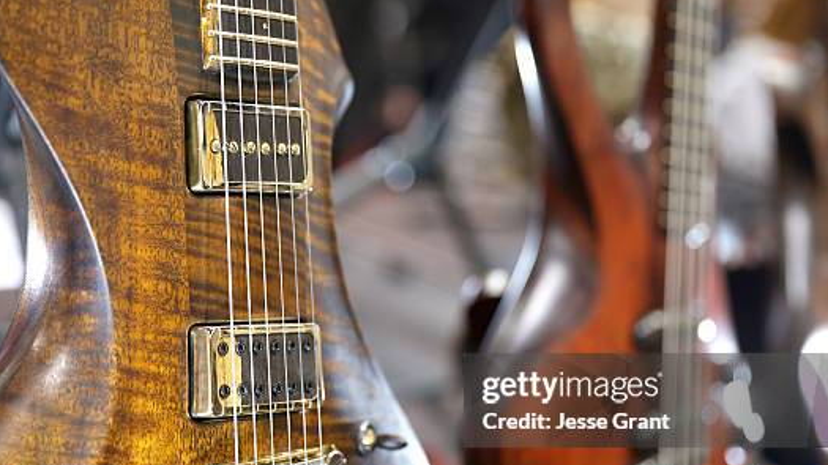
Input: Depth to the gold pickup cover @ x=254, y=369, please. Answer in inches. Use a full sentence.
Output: The range from the camera to the gold pickup cover @ x=254, y=369 is 39.2 in.
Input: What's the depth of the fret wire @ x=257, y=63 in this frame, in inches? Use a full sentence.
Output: The depth at the fret wire @ x=257, y=63 is 40.0 in.
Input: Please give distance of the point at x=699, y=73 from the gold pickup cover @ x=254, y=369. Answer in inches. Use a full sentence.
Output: The distance from the point at x=699, y=73 to the gold pickup cover @ x=254, y=369 is 22.3 in.
